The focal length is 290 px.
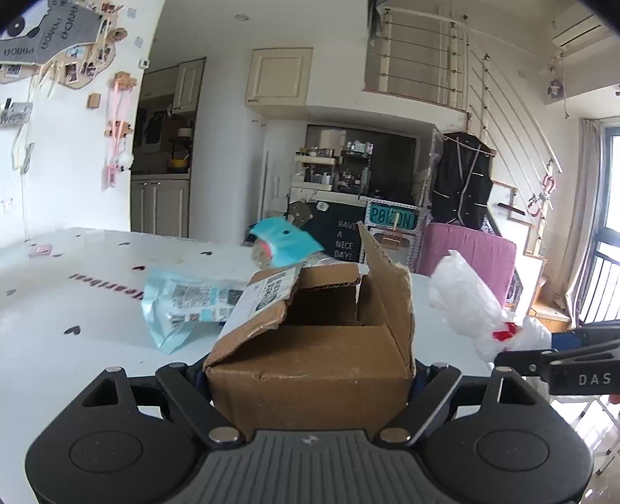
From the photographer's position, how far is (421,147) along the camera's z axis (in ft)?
6.97

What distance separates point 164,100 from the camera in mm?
2196

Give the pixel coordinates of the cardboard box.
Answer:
(310, 372)

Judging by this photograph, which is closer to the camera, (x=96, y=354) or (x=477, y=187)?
(x=96, y=354)

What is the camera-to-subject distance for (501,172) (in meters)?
1.69

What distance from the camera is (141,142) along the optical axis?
2.69 m

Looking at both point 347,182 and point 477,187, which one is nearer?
point 477,187

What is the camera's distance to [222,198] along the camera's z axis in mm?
2209

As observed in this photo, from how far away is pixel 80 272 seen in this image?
1.455 ft

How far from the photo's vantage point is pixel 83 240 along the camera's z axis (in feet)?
2.11

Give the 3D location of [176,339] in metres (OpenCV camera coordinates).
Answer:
(-0.145, 0.064, 0.291)

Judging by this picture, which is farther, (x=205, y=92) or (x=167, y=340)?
(x=205, y=92)

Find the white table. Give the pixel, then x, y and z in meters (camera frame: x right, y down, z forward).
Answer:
[77, 368], at (-0.237, 0.090, 0.216)

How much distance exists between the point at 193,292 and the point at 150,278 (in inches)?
2.19

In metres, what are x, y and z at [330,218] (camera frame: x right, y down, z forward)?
(0.169, -0.485, 2.173)

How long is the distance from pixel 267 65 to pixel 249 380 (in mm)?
2373

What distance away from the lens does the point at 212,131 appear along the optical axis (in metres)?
2.03

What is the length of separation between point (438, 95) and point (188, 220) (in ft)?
7.49

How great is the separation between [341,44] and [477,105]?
1.10 meters
